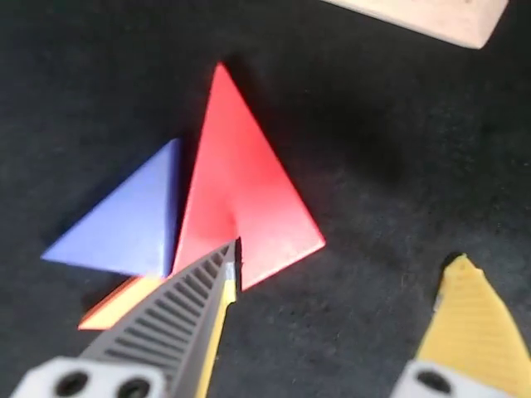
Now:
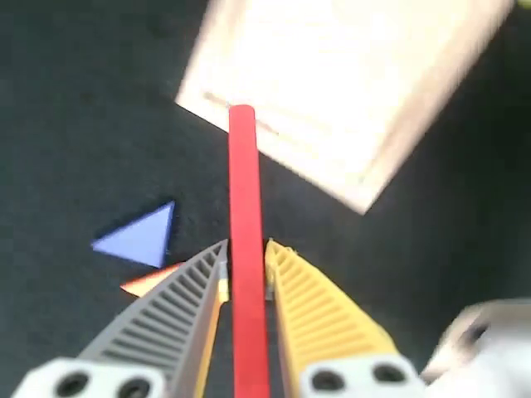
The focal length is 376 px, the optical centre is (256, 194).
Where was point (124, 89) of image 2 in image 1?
out of view
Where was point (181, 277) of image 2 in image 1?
on the gripper
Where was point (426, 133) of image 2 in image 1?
out of view
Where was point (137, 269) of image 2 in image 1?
[107, 285]
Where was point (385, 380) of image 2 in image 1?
on the gripper
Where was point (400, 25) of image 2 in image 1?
out of view
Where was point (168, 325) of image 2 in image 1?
on the gripper
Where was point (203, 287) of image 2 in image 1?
on the gripper
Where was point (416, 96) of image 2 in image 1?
out of view
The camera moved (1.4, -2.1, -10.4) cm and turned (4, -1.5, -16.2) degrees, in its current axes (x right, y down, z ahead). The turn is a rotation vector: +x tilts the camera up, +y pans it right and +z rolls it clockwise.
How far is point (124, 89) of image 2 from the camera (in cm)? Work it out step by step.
Same point in image 1: out of view, so can't triangulate
Depth by eye ≈ 21.7 cm
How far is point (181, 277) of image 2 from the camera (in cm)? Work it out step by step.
Same point in image 1: it moves with the camera, so can't triangulate
Depth by eye ≈ 10.6 cm
